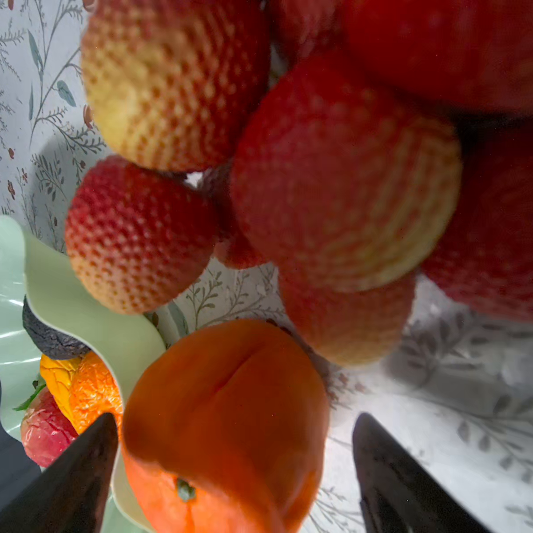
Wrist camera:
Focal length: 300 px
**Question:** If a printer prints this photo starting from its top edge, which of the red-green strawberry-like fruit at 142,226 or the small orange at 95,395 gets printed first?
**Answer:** The red-green strawberry-like fruit.

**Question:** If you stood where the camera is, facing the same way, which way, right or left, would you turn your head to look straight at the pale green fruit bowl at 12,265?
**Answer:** Left.

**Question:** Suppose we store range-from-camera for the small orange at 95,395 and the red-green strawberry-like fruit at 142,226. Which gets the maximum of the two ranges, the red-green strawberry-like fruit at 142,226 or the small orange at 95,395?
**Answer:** The small orange.

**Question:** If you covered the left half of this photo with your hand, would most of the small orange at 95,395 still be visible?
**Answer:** No.

